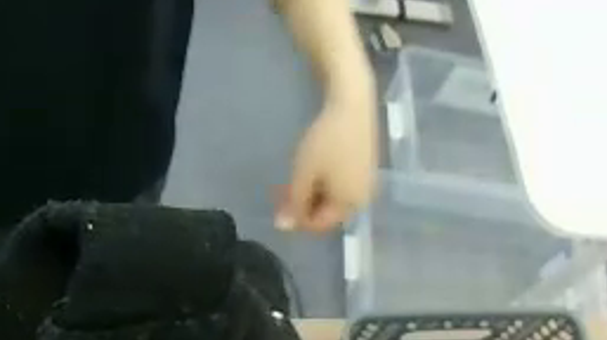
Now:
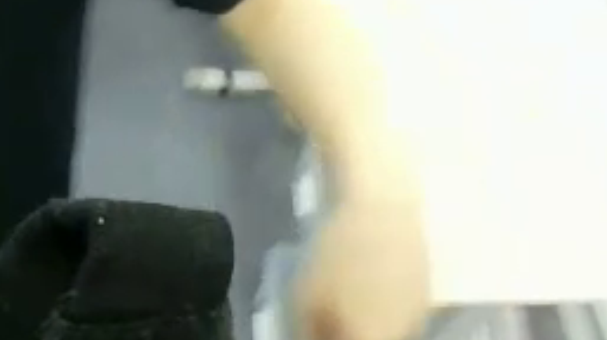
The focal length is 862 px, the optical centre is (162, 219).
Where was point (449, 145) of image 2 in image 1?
[593, 68]
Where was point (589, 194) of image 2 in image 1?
out of view
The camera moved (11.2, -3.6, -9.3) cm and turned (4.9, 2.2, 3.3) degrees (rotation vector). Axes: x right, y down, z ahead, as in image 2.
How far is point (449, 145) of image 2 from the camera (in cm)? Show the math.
In image 1: (593, 68)
Lens distortion: too large to triangulate
Depth ~ 112.7 cm
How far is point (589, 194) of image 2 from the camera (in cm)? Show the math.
In image 1: out of view, so can't triangulate
Depth ~ 112.2 cm
